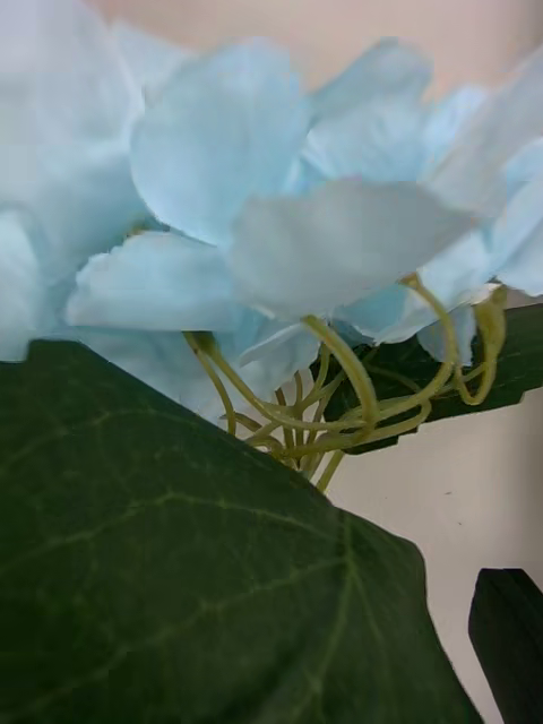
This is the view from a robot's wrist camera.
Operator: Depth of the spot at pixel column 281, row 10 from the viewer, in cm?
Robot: Around 12.4 cm.
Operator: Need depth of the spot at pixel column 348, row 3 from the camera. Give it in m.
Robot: Around 0.125 m.
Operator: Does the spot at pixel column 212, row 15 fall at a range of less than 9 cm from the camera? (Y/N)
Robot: N.
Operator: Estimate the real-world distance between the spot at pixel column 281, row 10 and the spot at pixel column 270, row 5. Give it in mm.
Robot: Around 3 mm.
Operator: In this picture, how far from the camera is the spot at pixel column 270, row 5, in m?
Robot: Around 0.123 m.
